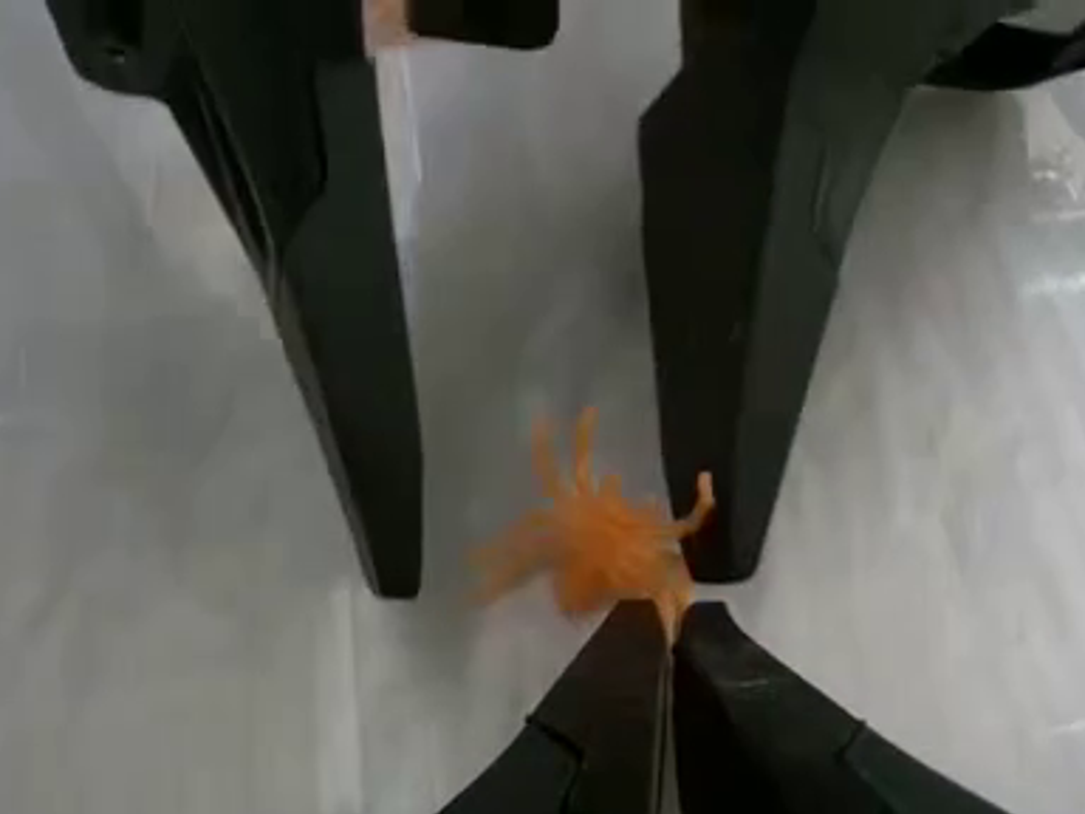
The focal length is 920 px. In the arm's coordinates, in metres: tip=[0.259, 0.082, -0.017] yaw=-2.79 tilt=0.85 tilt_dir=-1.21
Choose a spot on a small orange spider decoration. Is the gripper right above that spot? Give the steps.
Small orange spider decoration: pixel (594, 538)
Where the gripper would land: (684, 661)
Gap right in the picture ~ -0.011 m
Gap up in the picture ~ 0.013 m
Picture right, in the arm's axes = (cos(yaw), sin(yaw)) = (cos(-2.79), sin(-2.79)) = (-0.939, -0.344)
Picture up, in the arm's axes = (-sin(yaw), cos(yaw)) = (0.344, -0.939)
Move = gap right * picture right + gap up * picture up = -0.011 * (-0.939, -0.344) + 0.013 * (0.344, -0.939) = (0.015, -0.008) m
Target = tip + move = (0.259, 0.082) + (0.015, -0.008) = (0.274, 0.074) m
Length of the move = sqrt(0.015**2 + (-0.008)**2) = 0.017 m
Lined up (within 0.02 m)? 0.017 < 0.02, so yes
